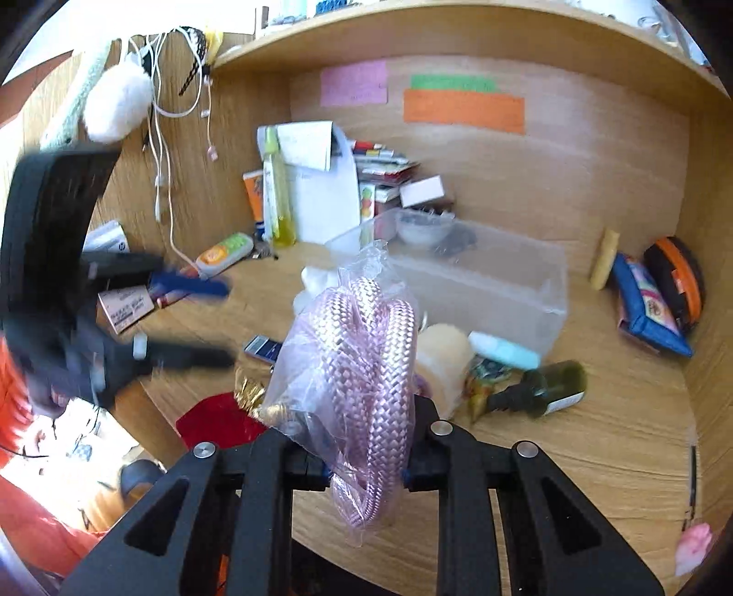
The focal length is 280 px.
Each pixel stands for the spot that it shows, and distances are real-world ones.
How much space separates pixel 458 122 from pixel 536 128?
0.132 m

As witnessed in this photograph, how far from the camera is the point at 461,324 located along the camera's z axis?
266 millimetres

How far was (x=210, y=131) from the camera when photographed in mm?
370

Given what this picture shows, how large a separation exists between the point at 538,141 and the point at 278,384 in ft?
1.574

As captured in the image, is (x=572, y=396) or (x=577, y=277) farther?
(x=577, y=277)

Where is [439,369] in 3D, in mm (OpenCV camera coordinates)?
(50, 41, 174)

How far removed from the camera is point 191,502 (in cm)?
4.5

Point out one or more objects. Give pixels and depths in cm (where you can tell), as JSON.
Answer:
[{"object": "yellow spray bottle", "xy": [274, 193], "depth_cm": 43.5}, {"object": "orange-trimmed case", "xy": [677, 279]}, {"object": "dark green bottle", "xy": [544, 390], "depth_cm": 17.9}, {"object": "bagged pink rope", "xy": [361, 348]}, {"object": "clear plastic bin", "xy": [481, 279]}, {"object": "blue pouch", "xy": [646, 307]}]

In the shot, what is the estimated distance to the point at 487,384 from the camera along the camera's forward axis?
0.707 feet

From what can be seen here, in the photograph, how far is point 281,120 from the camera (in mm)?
496

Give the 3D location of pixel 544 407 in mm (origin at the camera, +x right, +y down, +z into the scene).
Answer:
(143, 81, 179)

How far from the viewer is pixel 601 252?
1.061 ft

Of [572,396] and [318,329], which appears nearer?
[318,329]

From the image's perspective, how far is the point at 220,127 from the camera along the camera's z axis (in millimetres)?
384

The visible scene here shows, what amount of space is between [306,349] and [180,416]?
21.8cm

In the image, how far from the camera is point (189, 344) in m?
0.118

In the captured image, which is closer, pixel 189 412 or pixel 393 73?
pixel 189 412

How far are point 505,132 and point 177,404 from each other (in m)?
0.563
